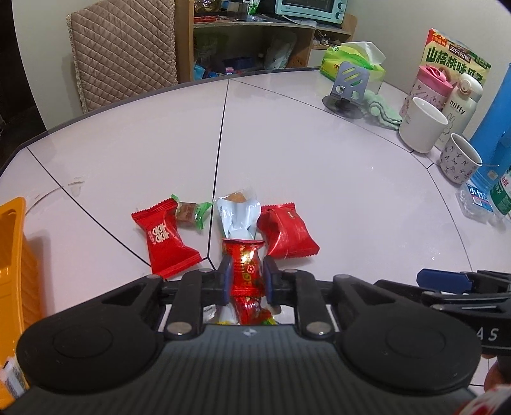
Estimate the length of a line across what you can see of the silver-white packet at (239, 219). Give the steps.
True span ≈ 3.4 cm
Endpoints: (221, 219), (257, 219)
Apparent span = 257 - 221 = 36 px
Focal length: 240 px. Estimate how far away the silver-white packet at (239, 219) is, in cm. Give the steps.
Depth = focal length * true span / apparent span = 240 * 3.4 / 36 = 22.7 cm
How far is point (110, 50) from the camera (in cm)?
66.9
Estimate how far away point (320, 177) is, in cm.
30.0
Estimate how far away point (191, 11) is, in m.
0.60
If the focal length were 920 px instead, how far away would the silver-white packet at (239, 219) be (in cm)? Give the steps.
Depth = focal length * true span / apparent span = 920 * 3.4 / 36 = 86.9 cm
